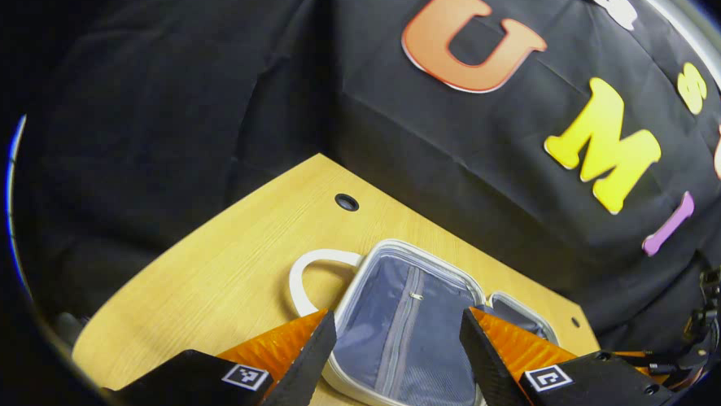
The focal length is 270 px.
[request] the depth at pixel (336, 28)?
[reply] 44.4 cm
[request] Find which of pixel (356, 298) and pixel (600, 207) lies farther from the camera.
[reply] pixel (600, 207)
[request] Please tell me the depth of pixel (249, 307) as seen from the camera.
[reply] 23.8 cm
[request] Depth of pixel (343, 122) from the viewer?
[reply] 55.5 cm
[request] Give the depth of pixel (607, 202) relative to the camera.
[reply] 43.8 cm
[request] Please tell me the depth of pixel (335, 54) as seen from the camera.
[reply] 48.1 cm
